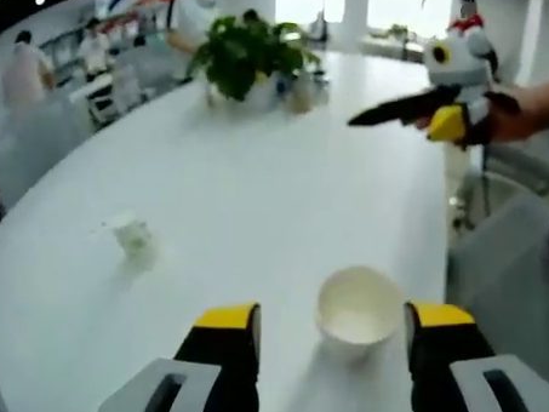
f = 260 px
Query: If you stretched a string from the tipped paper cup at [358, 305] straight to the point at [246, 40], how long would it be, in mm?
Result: 668 mm.
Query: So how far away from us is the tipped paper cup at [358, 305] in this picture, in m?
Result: 0.200 m.
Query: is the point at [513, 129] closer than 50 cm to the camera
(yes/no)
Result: Yes.
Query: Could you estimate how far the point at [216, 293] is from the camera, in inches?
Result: 12.7 in.
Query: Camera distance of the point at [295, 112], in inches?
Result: 29.1 in.
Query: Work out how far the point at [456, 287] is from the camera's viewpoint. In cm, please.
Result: 27.9 cm.
